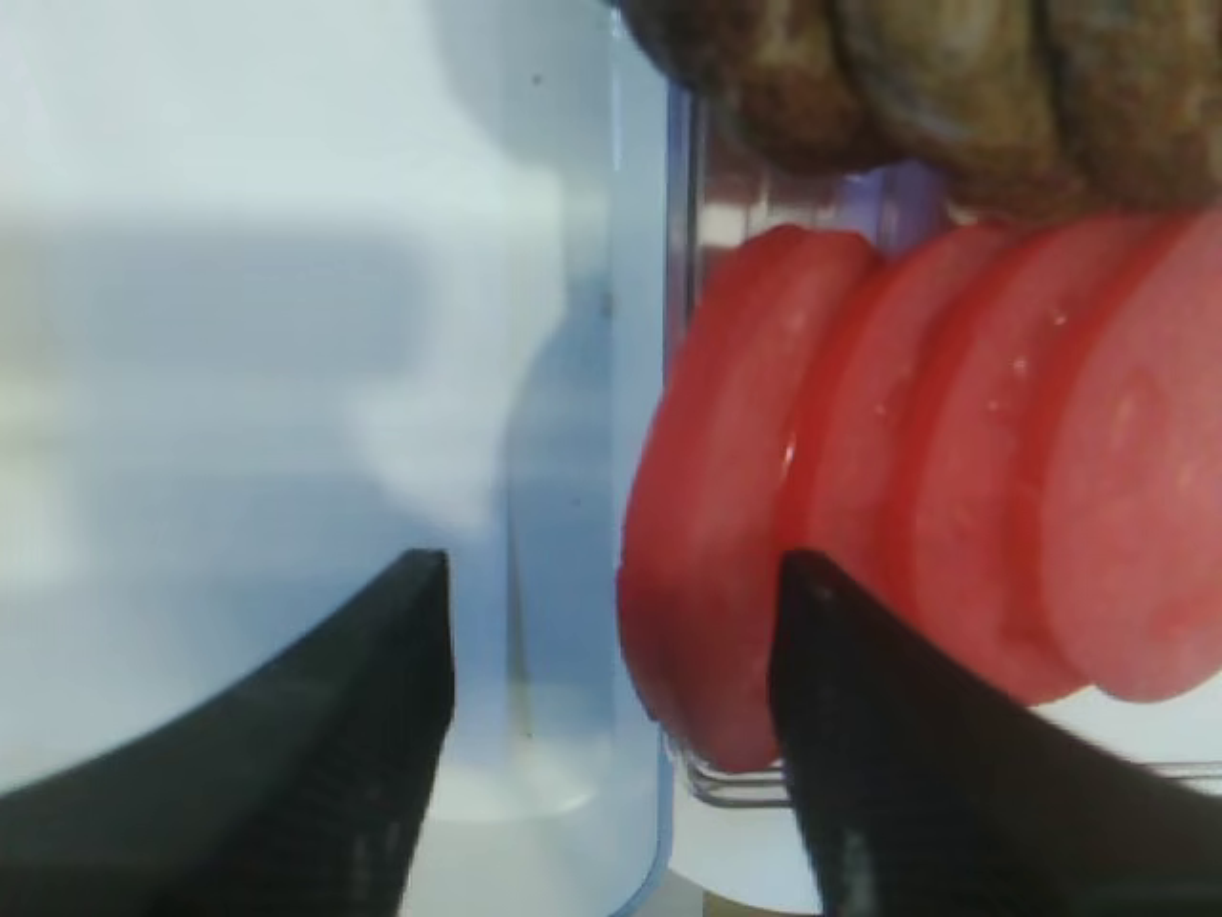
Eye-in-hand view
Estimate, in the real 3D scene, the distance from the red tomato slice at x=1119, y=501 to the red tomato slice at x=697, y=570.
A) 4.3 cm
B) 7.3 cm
B) 7.3 cm
